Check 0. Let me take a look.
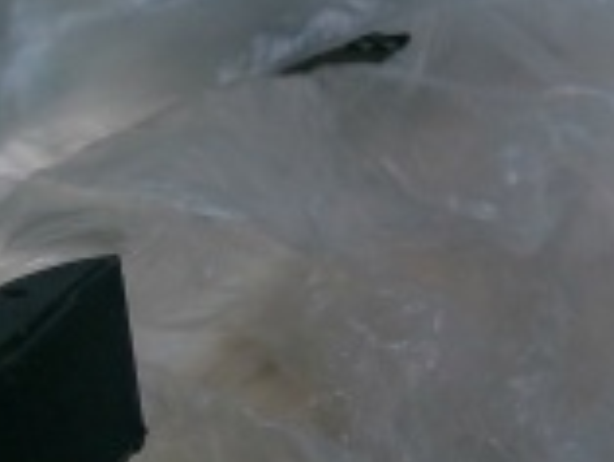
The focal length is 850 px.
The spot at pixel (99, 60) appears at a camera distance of 14.5 centimeters.
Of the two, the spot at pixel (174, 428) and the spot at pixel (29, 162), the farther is the spot at pixel (29, 162).
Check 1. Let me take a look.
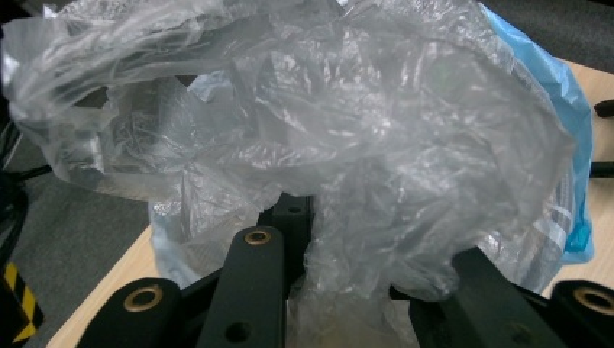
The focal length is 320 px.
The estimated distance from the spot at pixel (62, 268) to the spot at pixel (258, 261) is 154.9 centimeters.
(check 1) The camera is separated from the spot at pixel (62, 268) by 123.3 centimeters.
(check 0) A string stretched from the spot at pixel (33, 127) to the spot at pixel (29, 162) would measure 0.6 centimeters.
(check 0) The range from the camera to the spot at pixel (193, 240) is 12.7 centimeters.
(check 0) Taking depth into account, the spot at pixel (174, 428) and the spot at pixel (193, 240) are 2.6 centimeters apart.
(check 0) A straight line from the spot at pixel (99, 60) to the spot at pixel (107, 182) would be 2.4 centimeters long.
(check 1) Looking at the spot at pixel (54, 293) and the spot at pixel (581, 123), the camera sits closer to the spot at pixel (581, 123).
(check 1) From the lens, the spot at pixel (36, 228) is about 133.7 centimeters away.
